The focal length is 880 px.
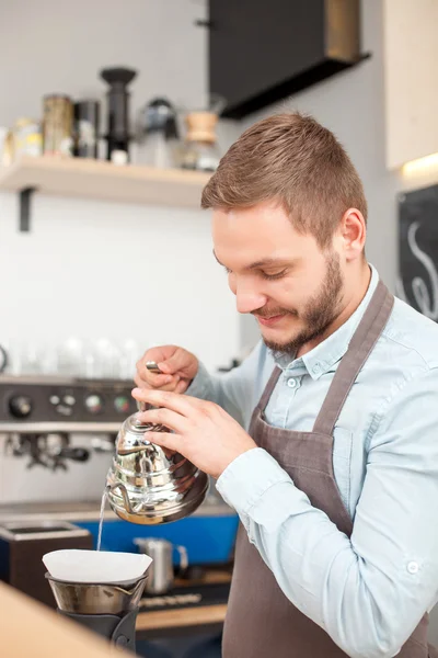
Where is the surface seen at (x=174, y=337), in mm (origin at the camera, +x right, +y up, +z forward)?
(-174, -32, 3451)

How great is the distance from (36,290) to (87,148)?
55 cm

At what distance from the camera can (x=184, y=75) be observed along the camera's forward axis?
11.6ft

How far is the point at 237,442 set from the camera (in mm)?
1288

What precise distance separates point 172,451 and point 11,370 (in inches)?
67.9

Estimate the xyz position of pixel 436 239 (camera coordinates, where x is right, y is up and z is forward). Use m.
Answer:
(0.63, 0.26, 2.56)

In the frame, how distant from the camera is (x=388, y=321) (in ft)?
4.55

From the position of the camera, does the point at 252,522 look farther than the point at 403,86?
No

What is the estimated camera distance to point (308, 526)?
1198 millimetres

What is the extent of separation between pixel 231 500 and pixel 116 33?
259 centimetres

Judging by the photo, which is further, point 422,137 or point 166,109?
point 166,109

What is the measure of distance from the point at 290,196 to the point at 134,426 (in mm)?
445

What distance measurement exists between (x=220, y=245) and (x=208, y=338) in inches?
86.9

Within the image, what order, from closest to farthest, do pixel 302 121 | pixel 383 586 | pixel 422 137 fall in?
pixel 383 586
pixel 302 121
pixel 422 137

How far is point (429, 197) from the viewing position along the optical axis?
2.60m

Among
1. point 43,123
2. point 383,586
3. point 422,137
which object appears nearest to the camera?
point 383,586

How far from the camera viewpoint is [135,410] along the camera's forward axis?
2.94 m

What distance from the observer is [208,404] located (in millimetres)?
1333

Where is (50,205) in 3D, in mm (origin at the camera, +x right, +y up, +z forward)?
(-623, 457, 3264)

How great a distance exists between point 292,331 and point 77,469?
6.64 feet

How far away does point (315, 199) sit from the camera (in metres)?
1.31

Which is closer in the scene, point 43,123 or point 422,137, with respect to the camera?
point 422,137

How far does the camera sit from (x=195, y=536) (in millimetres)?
2822
